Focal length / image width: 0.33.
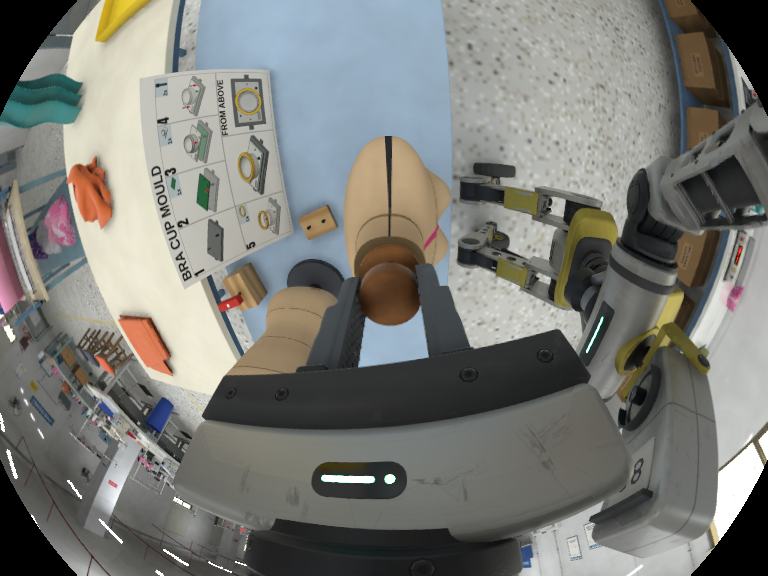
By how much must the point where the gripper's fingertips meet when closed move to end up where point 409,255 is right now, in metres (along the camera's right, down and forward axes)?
(0.012, -0.018, -0.001)

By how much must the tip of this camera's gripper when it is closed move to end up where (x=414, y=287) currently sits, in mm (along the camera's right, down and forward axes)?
(12, 2, -23)

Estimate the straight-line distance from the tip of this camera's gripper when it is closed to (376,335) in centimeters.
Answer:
61.8

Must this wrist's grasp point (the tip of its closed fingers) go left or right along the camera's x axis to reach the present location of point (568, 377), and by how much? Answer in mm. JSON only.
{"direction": "right", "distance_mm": 39}

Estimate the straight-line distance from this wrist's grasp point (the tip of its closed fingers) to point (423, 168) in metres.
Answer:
0.108

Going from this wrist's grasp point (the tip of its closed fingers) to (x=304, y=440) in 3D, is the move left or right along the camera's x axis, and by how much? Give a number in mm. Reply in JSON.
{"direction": "left", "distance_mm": 22}

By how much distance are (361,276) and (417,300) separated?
45mm

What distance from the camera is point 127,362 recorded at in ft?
6.917

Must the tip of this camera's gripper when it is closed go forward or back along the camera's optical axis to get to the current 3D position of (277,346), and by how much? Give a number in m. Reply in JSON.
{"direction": "forward", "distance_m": 0.253}

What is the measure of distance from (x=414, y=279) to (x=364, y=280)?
0.087 ft

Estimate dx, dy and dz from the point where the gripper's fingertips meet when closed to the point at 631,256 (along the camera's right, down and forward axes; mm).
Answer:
(334, -41, 73)

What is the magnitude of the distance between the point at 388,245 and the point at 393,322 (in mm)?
48

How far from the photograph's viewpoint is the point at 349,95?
0.434m

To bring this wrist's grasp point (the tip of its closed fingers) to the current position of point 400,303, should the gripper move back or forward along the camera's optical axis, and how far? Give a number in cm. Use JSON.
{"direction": "back", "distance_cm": 2.4}

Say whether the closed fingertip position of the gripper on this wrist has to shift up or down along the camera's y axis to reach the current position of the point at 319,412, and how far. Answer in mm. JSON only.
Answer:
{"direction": "down", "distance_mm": 33}

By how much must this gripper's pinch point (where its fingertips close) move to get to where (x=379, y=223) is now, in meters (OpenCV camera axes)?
(-0.007, -0.044, 0.024)

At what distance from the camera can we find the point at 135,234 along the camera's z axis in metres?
0.488

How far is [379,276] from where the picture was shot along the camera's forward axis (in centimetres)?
12.7

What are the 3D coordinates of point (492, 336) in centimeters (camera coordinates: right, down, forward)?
(77.4, 34.6, 167.3)

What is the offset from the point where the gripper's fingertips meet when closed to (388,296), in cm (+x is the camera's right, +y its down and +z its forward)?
(-0.2, 0.6, -2.6)
